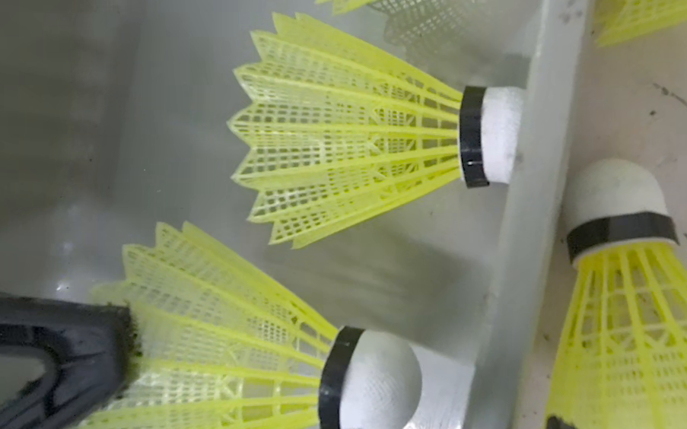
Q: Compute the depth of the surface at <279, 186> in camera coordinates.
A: 5.5 inches
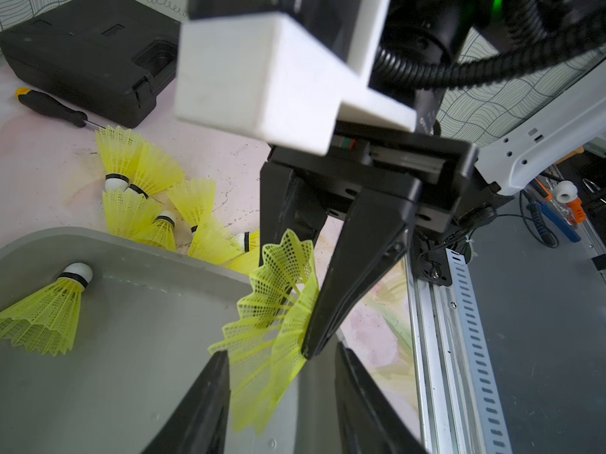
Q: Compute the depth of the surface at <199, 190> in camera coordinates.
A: 12.3 inches
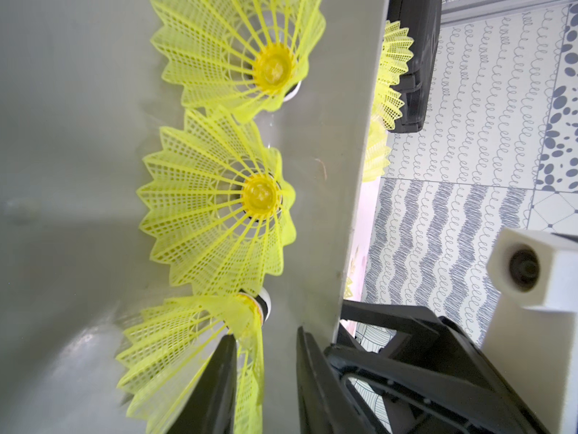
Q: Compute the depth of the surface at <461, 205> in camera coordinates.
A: 21.8 inches
